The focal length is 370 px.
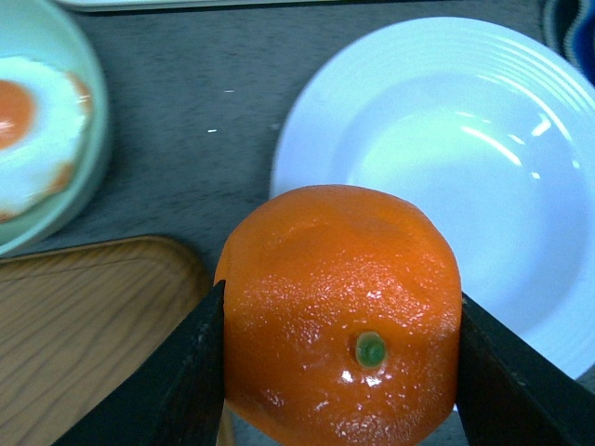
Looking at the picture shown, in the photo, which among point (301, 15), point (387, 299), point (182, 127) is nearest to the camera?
point (387, 299)

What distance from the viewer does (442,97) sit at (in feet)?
0.748

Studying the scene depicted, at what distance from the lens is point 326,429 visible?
0.258 feet

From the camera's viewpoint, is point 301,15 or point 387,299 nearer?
point 387,299

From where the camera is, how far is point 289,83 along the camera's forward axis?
0.784ft

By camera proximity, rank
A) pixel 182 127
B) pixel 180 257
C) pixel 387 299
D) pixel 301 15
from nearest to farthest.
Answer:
pixel 387 299 → pixel 180 257 → pixel 182 127 → pixel 301 15

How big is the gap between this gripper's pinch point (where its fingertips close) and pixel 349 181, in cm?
12.7

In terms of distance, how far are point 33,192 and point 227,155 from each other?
0.102 metres

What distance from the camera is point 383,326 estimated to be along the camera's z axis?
0.262 ft

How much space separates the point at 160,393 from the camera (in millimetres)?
63

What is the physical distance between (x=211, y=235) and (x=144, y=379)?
156 millimetres

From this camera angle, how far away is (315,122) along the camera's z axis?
0.201 meters

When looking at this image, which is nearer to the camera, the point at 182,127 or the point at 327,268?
the point at 327,268

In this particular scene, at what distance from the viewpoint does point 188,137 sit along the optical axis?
8.85 inches

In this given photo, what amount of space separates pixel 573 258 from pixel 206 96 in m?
0.244

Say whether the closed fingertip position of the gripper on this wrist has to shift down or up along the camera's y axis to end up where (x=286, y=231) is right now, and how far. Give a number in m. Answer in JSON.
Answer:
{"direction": "up", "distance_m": 0.018}

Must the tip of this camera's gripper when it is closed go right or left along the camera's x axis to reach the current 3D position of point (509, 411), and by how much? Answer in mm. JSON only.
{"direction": "right", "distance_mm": 28}

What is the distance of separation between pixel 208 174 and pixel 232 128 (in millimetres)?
33

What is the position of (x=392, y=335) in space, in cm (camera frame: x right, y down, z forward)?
(2.1, 2.3, 8.0)

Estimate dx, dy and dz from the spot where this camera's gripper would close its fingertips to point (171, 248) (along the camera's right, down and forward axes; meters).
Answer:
(-0.080, -0.007, 0.103)

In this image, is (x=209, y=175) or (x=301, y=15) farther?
(x=301, y=15)

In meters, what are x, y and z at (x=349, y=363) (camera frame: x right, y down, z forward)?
(0.011, 0.029, 0.079)

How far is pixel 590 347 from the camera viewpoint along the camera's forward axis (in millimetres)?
207

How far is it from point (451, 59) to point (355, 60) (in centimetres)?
6.1

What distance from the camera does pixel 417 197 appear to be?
229 millimetres

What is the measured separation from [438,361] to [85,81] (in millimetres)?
207

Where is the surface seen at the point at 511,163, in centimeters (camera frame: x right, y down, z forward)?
(13.8, -4.2, 23.7)
